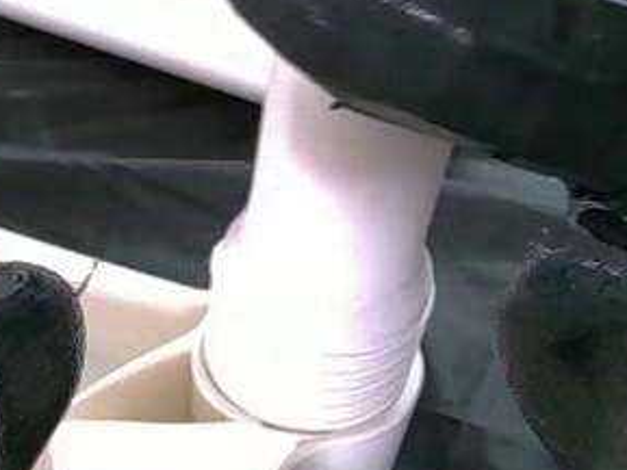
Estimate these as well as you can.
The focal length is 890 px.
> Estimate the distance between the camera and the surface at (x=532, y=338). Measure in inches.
about 3.7 inches
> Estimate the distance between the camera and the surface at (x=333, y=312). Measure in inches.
about 7.7 inches
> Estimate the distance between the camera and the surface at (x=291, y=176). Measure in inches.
about 7.1 inches
